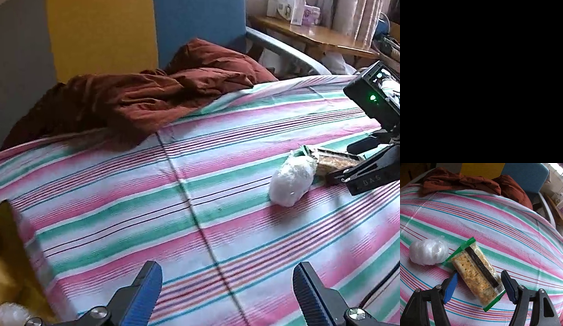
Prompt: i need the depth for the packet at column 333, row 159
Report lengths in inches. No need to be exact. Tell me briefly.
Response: 11 inches from the camera.

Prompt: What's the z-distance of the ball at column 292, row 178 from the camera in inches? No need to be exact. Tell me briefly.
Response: About 9 inches.

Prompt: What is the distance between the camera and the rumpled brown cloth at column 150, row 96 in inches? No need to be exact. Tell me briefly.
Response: Roughly 14 inches from the viewpoint.

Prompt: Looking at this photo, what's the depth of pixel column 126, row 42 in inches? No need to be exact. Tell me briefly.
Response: 30 inches or so.

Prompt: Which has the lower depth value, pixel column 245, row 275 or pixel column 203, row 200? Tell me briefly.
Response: Pixel column 245, row 275, by the look of it.

